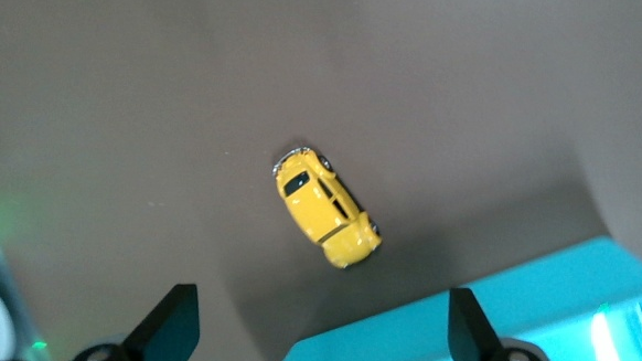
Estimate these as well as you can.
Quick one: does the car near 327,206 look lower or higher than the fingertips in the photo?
higher

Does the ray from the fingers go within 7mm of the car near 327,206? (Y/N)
N

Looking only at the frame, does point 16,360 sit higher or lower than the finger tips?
lower

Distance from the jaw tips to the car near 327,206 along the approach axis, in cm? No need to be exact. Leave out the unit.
18

